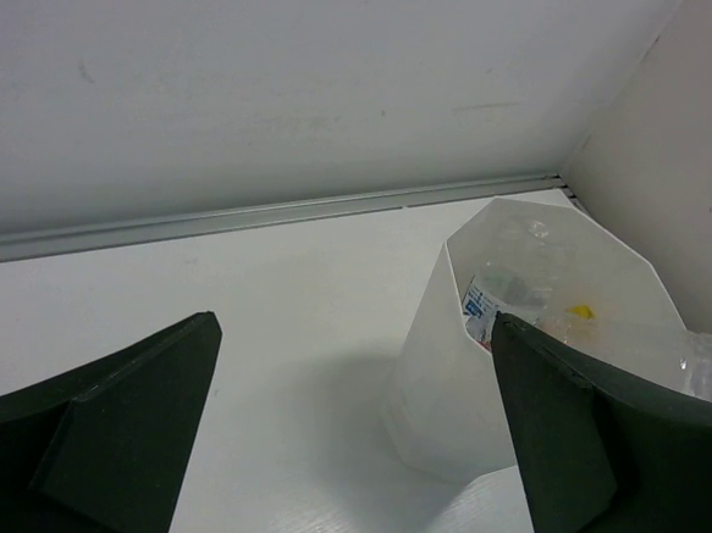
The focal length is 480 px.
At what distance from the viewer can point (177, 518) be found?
47.6cm

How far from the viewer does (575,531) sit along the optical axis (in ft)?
0.289

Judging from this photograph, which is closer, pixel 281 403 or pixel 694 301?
pixel 281 403

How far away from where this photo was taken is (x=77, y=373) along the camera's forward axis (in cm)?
9.8

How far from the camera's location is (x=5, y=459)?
67 mm

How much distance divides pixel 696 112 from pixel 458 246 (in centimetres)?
65.3

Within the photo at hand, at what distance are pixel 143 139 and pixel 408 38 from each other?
14.69 inches

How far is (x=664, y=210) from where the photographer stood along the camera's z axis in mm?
869

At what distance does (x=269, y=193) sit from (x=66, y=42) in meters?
0.341

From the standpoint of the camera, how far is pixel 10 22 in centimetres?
46.6

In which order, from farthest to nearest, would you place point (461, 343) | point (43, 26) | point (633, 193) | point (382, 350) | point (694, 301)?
point (633, 193) > point (694, 301) > point (382, 350) > point (43, 26) > point (461, 343)

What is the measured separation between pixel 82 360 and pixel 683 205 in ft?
3.182

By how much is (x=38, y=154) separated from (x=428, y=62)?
1.712 feet

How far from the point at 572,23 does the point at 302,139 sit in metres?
0.456

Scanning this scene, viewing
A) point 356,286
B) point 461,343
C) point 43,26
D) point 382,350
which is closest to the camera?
point 461,343

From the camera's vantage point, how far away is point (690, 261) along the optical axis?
846mm

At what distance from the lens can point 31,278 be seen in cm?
58.9

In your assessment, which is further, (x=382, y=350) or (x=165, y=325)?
(x=382, y=350)

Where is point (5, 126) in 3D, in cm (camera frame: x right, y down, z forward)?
(-39.1, -15.7, 54.1)

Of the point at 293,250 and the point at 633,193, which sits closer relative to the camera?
the point at 293,250

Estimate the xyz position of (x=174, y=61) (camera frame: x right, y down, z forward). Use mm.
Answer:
(-209, -236, 551)

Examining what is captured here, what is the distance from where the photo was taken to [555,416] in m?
0.097

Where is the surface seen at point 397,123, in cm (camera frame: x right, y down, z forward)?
(6.6, -22.8, 75.9)
